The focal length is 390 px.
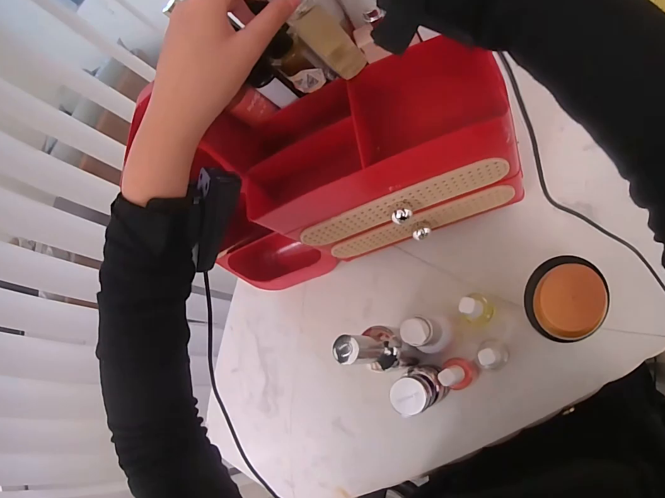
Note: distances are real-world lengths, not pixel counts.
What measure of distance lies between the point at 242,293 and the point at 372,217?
0.918 feet

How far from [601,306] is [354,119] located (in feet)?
0.790

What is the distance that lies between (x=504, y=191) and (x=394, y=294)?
16.8 cm

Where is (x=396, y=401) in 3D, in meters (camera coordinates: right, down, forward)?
(0.053, 0.137, 0.325)

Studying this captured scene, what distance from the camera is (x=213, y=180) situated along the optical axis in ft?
0.826

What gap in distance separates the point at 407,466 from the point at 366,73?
39.9 cm

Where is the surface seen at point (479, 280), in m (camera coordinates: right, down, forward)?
(0.152, 0.033, 0.379)

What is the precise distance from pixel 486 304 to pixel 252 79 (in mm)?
297

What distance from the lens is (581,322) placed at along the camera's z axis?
9.36 inches

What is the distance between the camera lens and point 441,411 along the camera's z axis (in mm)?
370

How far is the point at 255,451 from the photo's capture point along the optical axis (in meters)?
0.488

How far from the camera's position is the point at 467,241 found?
15.54 inches

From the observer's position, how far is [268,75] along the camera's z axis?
1.009 ft

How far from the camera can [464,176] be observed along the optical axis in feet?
0.970

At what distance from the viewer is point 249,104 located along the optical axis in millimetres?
323

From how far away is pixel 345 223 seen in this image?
0.344 metres

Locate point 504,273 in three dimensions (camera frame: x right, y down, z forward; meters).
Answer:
(0.176, 0.024, 0.367)

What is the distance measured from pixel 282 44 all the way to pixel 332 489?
482 mm
